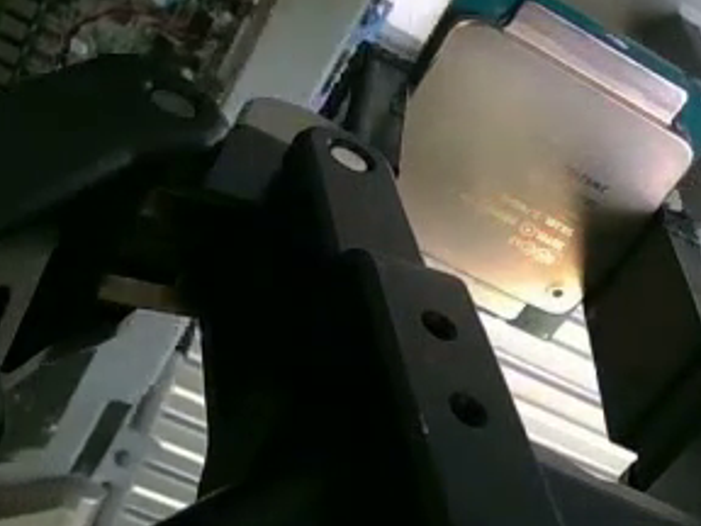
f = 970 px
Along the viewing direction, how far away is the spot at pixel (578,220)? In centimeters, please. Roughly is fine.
14 cm
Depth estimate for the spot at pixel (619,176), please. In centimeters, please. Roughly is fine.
14 cm
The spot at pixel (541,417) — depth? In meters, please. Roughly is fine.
0.50 m
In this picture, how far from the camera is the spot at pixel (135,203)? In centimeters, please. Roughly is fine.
10 cm
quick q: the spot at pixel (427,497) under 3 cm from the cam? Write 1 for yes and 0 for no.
0
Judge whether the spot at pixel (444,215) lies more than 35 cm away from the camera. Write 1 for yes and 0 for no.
0
